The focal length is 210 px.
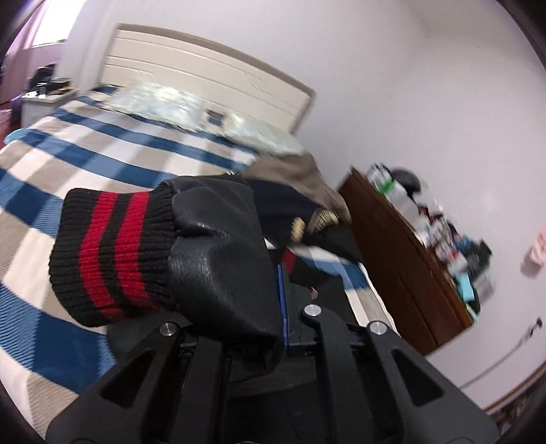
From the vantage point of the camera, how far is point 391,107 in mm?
1576

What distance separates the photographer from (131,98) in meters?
0.949

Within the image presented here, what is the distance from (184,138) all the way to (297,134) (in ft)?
3.527

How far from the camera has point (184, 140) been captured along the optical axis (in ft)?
3.309

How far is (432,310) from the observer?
0.718m

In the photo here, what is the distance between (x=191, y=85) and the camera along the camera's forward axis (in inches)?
48.86

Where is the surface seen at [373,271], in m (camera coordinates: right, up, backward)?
(0.582, -0.293, -1.093)

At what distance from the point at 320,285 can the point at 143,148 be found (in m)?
0.898

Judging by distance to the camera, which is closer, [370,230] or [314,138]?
[370,230]

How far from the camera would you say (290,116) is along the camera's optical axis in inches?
63.98

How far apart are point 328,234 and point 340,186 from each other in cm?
82.8

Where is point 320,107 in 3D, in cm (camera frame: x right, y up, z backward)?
(42.1, 100.5, -163.6)

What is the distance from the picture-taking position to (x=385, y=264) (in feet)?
3.413

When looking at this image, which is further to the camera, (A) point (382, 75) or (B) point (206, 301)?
(A) point (382, 75)

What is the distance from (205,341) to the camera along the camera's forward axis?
0.206ft

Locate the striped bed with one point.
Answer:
(85, 143)

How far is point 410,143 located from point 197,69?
5.724 feet

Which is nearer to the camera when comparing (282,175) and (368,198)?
(282,175)
